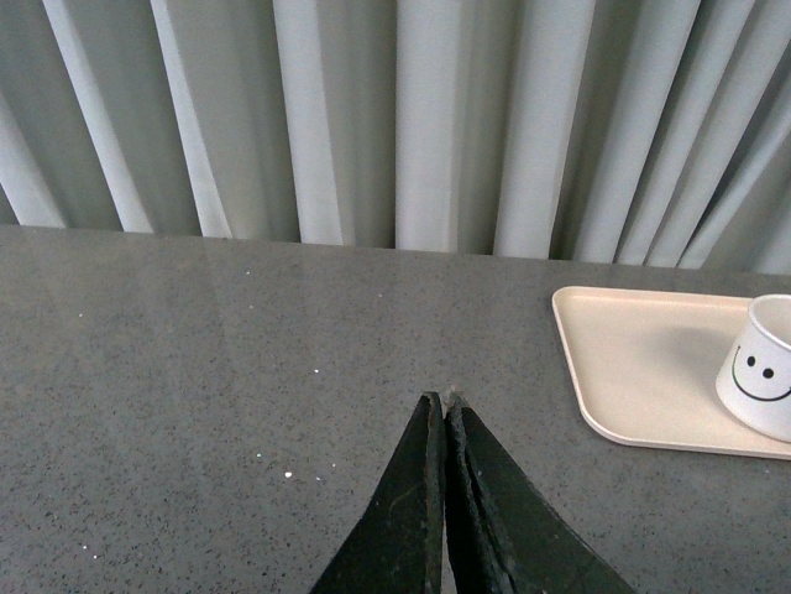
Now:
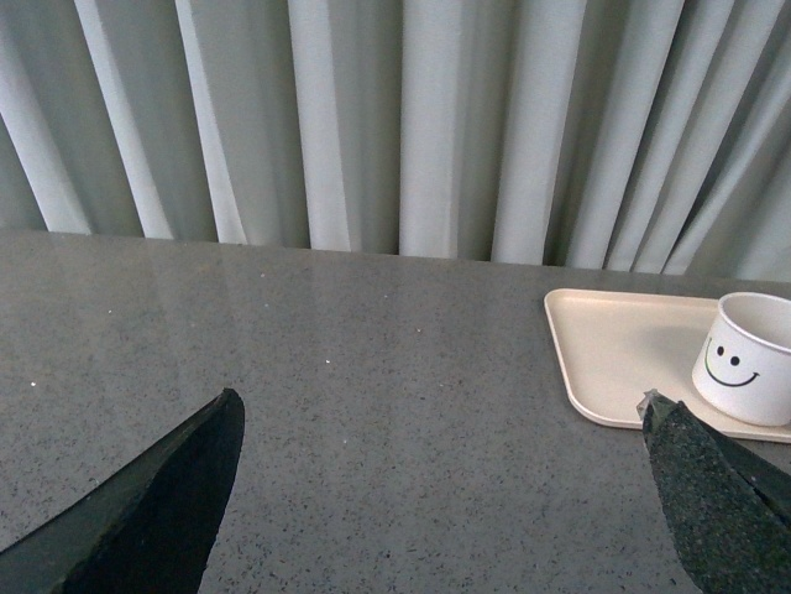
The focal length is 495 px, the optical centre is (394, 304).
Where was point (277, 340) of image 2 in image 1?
[261, 347]
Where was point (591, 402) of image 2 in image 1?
[605, 417]
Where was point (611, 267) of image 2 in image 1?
[622, 261]
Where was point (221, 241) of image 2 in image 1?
[204, 235]
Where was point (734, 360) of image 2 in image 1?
[767, 373]
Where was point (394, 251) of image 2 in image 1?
[390, 244]
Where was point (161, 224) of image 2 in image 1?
[140, 217]
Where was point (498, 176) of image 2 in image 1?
[501, 164]
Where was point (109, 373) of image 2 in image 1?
[76, 386]
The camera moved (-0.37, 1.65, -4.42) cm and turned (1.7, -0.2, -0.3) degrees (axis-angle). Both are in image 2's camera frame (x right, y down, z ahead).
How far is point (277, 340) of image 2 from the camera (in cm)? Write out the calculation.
Match in image 1: (261, 347)
Lens distortion: small
With the camera's turn undone = (261, 347) rotated by (-1.7, 0.2, 0.3) degrees = (262, 361)
Shift in y = 361 - 340 = 21 px
Pixels from centre = 361 - 304 = 57 px
Depth = (focal length * move down - pixels from centre * move ahead) / shift = (495 * 1.65 - 57 * (-4.42)) / 21 = (816.75 - (-251.94)) / 21 = 1068.69 / 21 = 50.9 cm
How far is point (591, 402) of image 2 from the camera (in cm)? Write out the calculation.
Match in image 1: (605, 417)
Lens distortion: small
With the camera's turn undone = (605, 417) rotated by (-1.7, 0.2, 0.3) degrees = (608, 434)
Shift in y = 434 - 402 = 32 px
Pixels from centre = 434 - 304 = 130 px
Depth = (focal length * move down - pixels from centre * move ahead) / shift = (495 * 1.65 - 130 * (-4.42)) / 32 = (816.75 - (-574.6)) / 32 = 1391.35 / 32 = 43.5 cm
